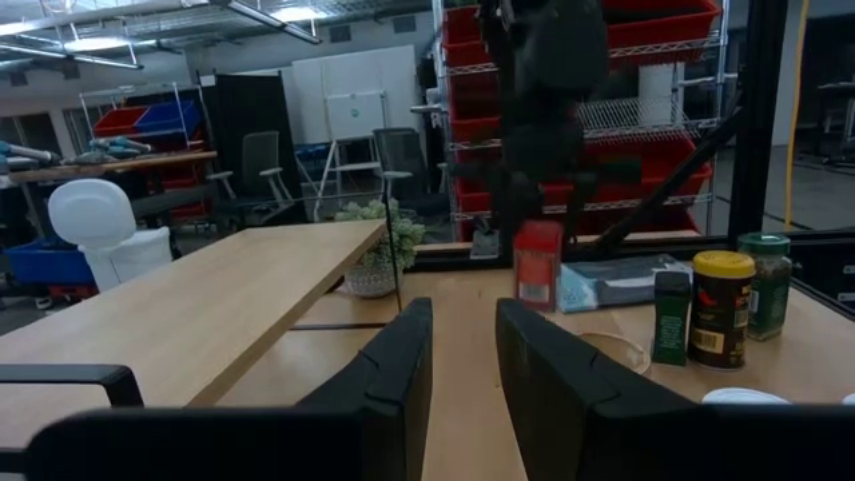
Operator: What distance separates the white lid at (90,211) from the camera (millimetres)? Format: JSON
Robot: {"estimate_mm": 2313}
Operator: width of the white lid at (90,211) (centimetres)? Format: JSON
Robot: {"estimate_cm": 42.3}
